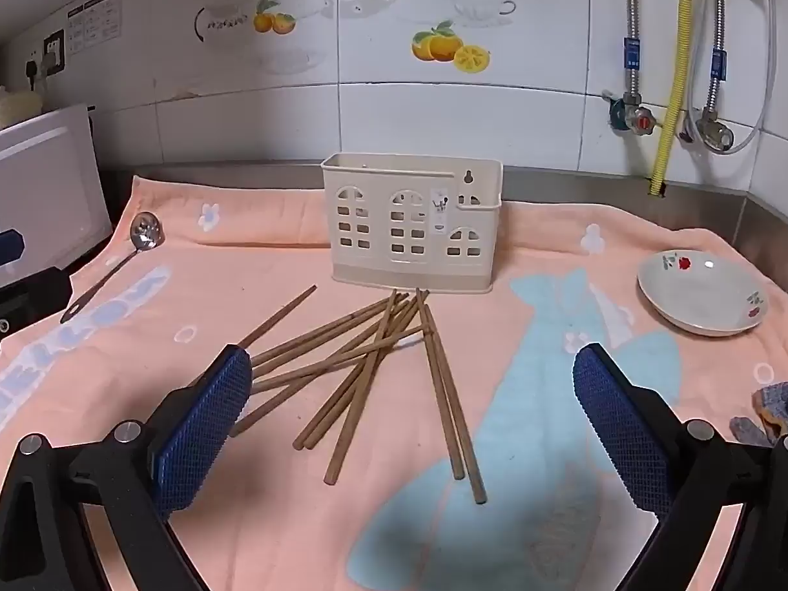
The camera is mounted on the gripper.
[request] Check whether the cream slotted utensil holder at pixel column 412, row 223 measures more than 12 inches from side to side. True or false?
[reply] False
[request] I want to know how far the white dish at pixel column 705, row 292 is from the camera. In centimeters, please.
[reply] 40.6 centimeters
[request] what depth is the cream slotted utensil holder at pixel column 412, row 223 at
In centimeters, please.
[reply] 42.2 centimeters
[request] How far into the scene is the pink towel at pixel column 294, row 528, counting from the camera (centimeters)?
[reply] 19.7 centimeters
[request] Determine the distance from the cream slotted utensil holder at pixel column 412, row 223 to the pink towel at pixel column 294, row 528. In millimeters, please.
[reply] 311 millimeters
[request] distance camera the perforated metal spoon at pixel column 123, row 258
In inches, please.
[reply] 20.1 inches
